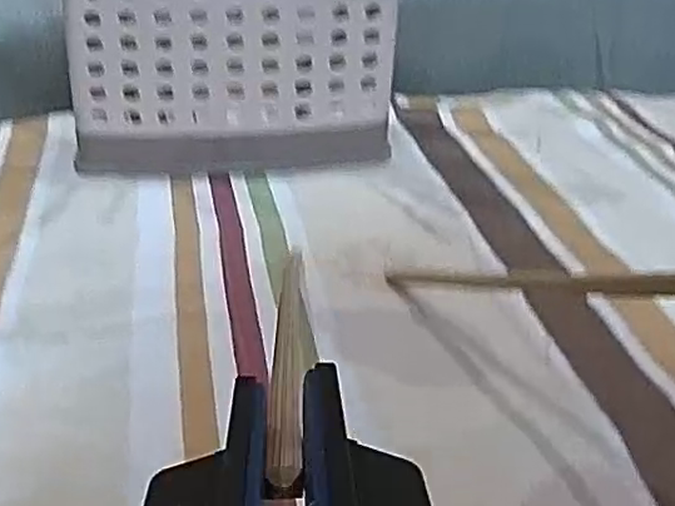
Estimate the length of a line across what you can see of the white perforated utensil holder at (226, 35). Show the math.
Real span ≈ 17.9 cm
Opposite edges: (66, 42), (395, 26)
Apparent span = √((395 − 66)² + (42 − 26)²) = 329 px
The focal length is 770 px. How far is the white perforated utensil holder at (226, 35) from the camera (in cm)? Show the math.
Distance from the camera = focal length × real span / apparent span = 770 × 17.9 / 329 = 41.9 cm
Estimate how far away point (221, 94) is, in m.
0.413
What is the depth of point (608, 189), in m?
0.421
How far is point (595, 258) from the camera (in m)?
0.356
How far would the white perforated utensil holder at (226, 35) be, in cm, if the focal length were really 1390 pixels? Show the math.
Distance from the camera = focal length × real span / apparent span = 1390 × 17.9 / 329 = 75.6 cm
